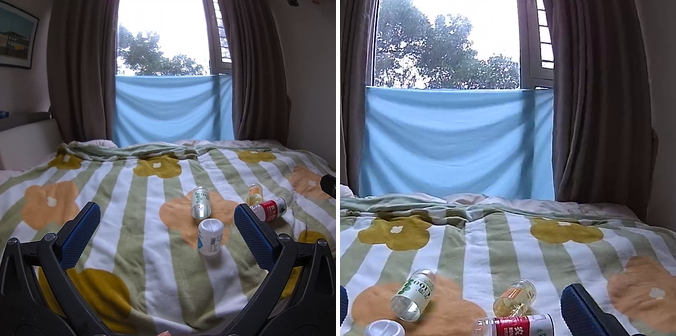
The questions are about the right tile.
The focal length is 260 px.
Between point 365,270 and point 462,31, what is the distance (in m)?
1.34

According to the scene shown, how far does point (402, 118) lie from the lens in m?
1.28

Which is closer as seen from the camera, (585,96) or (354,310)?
(354,310)

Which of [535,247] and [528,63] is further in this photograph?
[528,63]

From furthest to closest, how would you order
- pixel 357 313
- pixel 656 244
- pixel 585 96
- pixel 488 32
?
1. pixel 488 32
2. pixel 585 96
3. pixel 656 244
4. pixel 357 313

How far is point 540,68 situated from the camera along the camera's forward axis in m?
1.40

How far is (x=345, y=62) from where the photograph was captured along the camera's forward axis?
3.359ft

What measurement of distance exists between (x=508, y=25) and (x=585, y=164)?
0.92 meters

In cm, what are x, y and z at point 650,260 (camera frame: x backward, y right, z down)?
(-61.5, 41.9, 23.4)

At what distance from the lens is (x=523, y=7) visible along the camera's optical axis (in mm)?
1348

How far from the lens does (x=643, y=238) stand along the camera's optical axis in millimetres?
700

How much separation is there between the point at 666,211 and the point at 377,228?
131.7cm

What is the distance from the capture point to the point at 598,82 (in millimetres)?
1245

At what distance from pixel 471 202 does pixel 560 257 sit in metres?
0.51

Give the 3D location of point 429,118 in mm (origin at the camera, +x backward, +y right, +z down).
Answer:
(-1309, -404, -273)

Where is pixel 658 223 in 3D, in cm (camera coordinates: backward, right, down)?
(-117.5, 82.3, 24.7)

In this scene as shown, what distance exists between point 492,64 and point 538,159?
60.2 cm

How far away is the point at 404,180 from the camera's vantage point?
1308 mm

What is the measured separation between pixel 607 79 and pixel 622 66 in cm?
14.9

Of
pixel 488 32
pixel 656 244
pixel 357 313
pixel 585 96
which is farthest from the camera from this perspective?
pixel 488 32

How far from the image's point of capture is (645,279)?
0.55 metres

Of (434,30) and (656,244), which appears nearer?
(656,244)

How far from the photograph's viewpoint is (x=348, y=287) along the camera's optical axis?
43.8cm
